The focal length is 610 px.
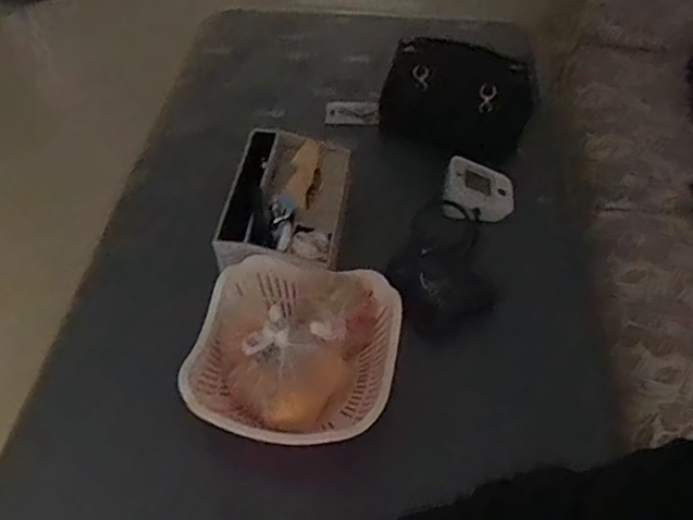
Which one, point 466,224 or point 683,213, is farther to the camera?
point 683,213

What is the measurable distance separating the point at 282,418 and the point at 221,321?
0.16 metres

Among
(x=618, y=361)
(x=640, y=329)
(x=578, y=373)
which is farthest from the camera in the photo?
(x=640, y=329)

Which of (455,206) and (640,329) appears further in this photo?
(640,329)

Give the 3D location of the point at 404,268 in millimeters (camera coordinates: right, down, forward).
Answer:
(83, 12, 873)

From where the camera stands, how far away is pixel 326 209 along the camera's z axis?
0.97 meters

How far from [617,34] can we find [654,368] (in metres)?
1.03

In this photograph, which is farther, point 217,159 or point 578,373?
point 217,159

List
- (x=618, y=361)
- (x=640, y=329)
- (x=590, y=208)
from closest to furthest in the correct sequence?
(x=618, y=361) → (x=640, y=329) → (x=590, y=208)

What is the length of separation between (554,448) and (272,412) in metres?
0.44

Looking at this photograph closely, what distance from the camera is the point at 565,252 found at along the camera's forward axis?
3.858 ft

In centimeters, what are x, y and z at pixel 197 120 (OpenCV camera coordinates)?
(-31.5, -29.5, 128.6)

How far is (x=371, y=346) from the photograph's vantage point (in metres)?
0.83

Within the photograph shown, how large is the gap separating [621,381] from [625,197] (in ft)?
1.89

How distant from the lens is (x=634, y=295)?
4.307 feet

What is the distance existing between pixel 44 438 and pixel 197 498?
0.23 m

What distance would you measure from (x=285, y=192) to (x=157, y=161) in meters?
0.52

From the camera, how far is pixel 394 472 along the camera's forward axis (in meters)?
0.90

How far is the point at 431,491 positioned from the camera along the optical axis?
2.955 ft

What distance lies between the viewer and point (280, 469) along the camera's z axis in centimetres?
89.6

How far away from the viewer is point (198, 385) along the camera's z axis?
2.606ft

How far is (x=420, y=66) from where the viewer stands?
3.400 feet

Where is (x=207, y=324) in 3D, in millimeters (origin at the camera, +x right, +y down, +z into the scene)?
(-186, 86, 813)
